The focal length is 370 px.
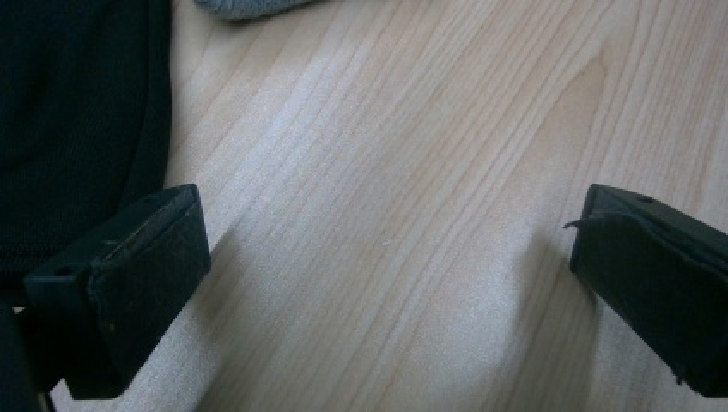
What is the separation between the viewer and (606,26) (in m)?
0.128

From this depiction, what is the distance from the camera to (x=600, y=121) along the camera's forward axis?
113 millimetres

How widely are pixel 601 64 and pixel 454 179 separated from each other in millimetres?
67

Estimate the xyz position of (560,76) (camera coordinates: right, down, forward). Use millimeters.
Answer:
(63, -42, 119)

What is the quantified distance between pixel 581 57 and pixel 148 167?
13.8 cm

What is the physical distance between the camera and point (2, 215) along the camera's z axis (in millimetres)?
95

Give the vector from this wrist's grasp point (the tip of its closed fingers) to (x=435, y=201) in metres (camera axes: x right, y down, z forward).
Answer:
(0.010, -0.003, -0.009)

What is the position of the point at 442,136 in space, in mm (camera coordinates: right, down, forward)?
(23, -21, 111)

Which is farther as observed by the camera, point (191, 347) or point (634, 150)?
point (634, 150)

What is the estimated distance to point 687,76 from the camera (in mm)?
120

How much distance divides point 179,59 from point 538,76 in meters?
0.117

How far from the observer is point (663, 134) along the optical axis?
111mm

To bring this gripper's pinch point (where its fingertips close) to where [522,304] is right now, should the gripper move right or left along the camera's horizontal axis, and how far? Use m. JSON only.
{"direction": "right", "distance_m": 0.030}

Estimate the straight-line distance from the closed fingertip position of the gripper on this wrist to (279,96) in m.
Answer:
0.051

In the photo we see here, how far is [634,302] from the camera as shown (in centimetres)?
7.0

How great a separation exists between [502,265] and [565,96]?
6.0cm

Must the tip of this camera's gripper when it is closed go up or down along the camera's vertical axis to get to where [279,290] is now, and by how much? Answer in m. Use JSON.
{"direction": "down", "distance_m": 0.019}

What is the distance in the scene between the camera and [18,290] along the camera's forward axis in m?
0.083

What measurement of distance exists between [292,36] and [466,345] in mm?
108

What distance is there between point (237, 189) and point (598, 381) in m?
0.103

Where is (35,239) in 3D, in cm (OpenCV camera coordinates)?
(-8.3, 0.8, 9.3)

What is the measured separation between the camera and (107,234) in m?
0.061

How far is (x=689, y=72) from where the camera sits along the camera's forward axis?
12.1 centimetres

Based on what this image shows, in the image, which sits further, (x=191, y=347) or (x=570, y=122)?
(x=570, y=122)

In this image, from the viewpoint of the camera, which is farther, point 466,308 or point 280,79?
point 280,79
